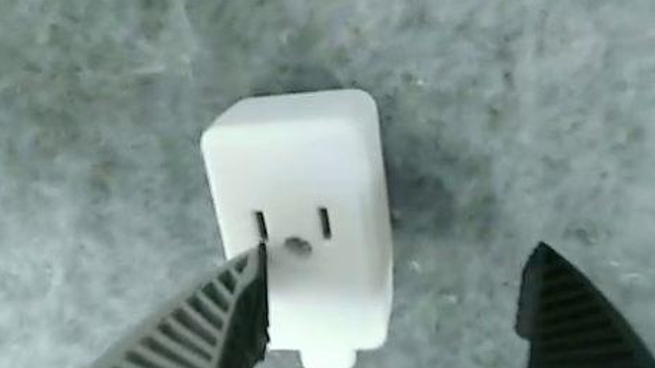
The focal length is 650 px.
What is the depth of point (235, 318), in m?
0.103
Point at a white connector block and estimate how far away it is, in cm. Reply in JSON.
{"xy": [292, 159], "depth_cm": 11.8}
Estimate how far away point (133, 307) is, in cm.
15.1
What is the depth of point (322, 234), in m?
0.125
